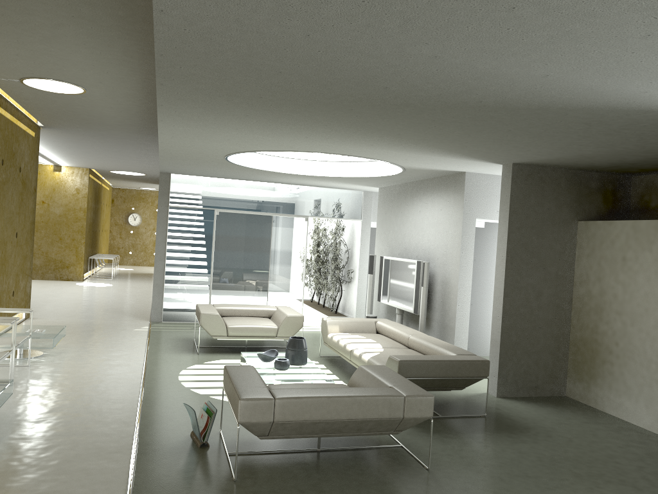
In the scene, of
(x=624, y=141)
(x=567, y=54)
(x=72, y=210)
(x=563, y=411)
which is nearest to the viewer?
(x=567, y=54)

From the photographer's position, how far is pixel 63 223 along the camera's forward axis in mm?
16380

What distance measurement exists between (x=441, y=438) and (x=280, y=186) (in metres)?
6.76

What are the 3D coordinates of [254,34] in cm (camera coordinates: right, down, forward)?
(-37, -107, 286)

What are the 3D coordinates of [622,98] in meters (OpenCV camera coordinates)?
(1.85, -0.94, 3.59)

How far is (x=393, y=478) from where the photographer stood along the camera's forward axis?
4.13 metres

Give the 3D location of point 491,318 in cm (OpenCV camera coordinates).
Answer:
(225, 98, 790)

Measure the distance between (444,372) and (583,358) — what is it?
2036mm

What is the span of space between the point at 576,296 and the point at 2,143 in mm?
7638

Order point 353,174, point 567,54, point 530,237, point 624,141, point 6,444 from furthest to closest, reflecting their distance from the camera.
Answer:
point 353,174
point 530,237
point 624,141
point 6,444
point 567,54

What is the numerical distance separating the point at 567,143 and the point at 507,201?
4.85ft

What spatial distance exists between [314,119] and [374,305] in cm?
606

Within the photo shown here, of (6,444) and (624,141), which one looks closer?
(6,444)

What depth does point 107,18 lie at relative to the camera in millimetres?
4449

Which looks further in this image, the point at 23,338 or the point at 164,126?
the point at 23,338

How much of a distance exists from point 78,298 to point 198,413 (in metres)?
8.79

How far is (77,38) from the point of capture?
4.96m

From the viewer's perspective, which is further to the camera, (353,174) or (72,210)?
(72,210)

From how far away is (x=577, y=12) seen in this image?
2362mm

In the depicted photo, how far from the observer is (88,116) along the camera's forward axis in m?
8.53

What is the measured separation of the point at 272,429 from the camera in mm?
4030

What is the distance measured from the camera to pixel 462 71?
3256mm

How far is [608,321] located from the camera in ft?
20.5
